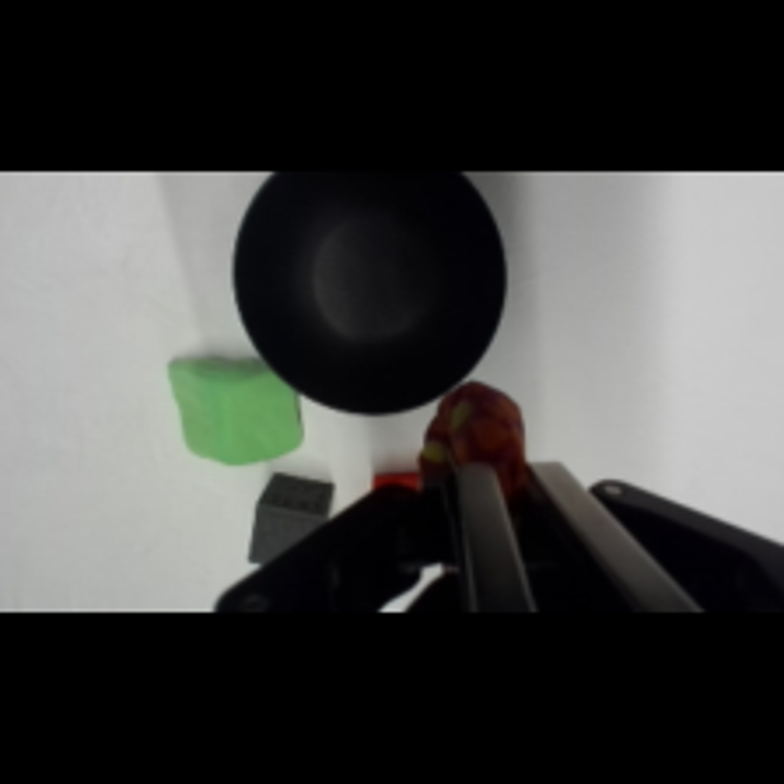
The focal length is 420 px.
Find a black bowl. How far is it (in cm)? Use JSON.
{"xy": [369, 288], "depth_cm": 33.1}
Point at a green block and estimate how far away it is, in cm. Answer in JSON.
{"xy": [232, 407], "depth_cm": 31.6}
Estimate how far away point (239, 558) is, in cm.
40.3
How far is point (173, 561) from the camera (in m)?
0.41
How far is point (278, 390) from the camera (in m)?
0.34
